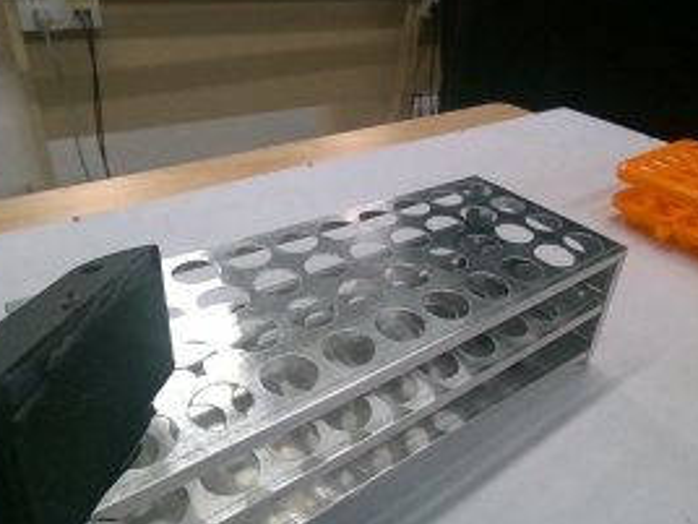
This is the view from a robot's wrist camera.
Camera distance of the metal rack near <384, 334> in m?

0.203 metres.

depth check: point <475, 131> vs point <306, 470>, which is farther

Point <475, 131>.

Kindly provide the distance between point <475, 131> and the metal rack near <384, 334>. I need it in m.

0.474 metres.

Hey, which is nearer the camera, point <647, 118> or point <470, 35>?

Point <647, 118>.

depth from camera for point <123, 436>
I need it in m.

0.080 metres.

From the camera, how far is point <324, 69> in m?

1.800 metres.

What distance is point <256, 290> from the camera at in m?

0.220 metres.

